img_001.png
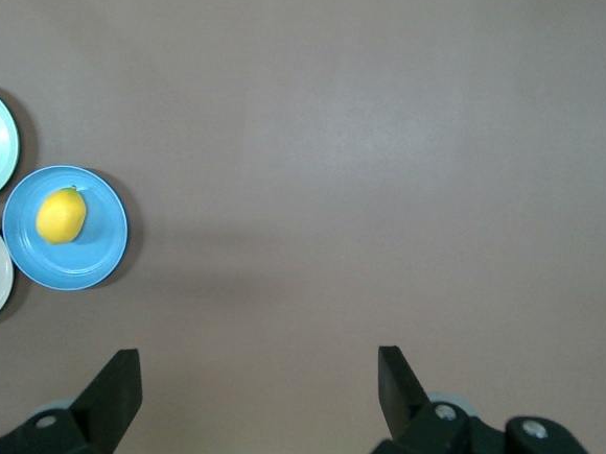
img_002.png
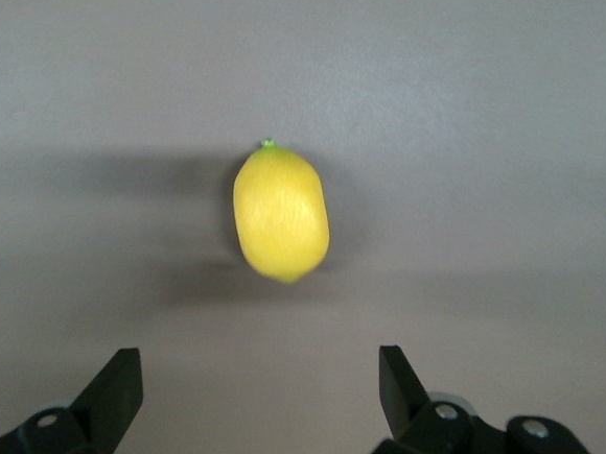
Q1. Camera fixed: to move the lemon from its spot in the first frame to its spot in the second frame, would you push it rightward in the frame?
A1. yes

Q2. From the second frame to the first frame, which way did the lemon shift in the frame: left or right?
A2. left

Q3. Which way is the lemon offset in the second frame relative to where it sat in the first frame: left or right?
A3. right

